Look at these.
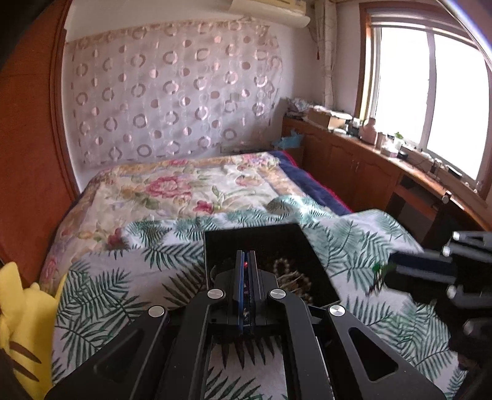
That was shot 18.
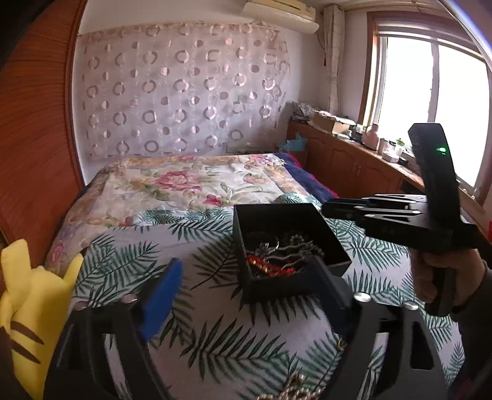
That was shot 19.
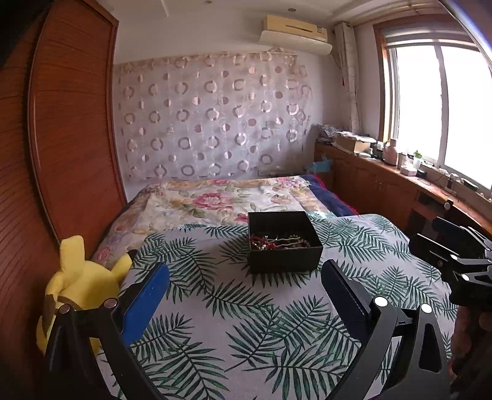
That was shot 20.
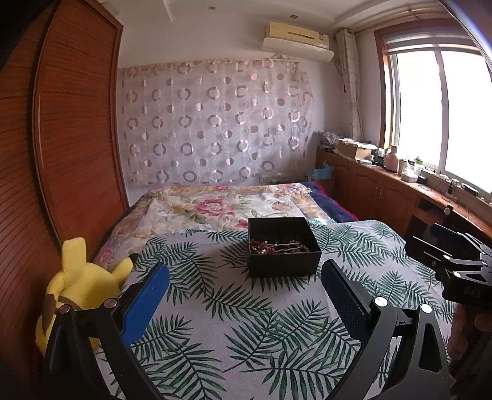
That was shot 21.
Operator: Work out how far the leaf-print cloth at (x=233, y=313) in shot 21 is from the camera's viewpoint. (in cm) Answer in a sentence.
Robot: The leaf-print cloth at (x=233, y=313) in shot 21 lies at roughly 26 centimeters from the camera.
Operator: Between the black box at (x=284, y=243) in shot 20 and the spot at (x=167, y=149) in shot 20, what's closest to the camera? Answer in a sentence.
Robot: In the depth comparison of the black box at (x=284, y=243) in shot 20 and the spot at (x=167, y=149) in shot 20, the closer one is the black box at (x=284, y=243) in shot 20.
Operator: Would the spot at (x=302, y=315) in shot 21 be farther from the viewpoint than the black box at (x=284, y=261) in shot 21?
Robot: No.
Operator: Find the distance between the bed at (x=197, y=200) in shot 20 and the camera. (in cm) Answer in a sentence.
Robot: In camera coordinates, the bed at (x=197, y=200) in shot 20 has a depth of 124 centimeters.
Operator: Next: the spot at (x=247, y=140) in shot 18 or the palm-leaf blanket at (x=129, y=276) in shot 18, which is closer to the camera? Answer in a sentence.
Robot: Of the spot at (x=247, y=140) in shot 18 and the palm-leaf blanket at (x=129, y=276) in shot 18, the camera is closer to the palm-leaf blanket at (x=129, y=276) in shot 18.
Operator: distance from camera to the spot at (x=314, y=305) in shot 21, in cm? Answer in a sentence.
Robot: The spot at (x=314, y=305) in shot 21 has a depth from the camera of 27 centimeters.
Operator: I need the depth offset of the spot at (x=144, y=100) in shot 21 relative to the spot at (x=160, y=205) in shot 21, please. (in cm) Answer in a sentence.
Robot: The range offset of the spot at (x=144, y=100) in shot 21 beyond the spot at (x=160, y=205) in shot 21 is 45 centimeters.
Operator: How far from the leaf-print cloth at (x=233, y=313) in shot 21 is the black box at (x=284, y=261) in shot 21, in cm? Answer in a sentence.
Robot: The black box at (x=284, y=261) in shot 21 and the leaf-print cloth at (x=233, y=313) in shot 21 sit about 12 centimeters from each other.
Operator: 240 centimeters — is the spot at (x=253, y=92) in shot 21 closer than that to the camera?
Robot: Yes.
